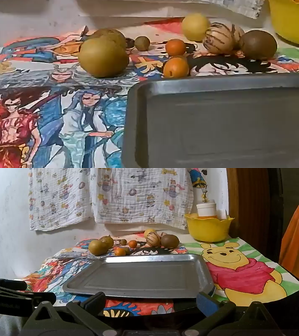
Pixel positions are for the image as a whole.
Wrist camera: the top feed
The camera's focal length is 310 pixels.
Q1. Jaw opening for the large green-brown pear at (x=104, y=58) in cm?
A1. ~6.7 cm

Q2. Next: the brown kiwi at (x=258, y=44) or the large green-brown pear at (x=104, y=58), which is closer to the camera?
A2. the large green-brown pear

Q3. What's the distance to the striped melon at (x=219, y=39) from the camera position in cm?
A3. ~49.4 cm

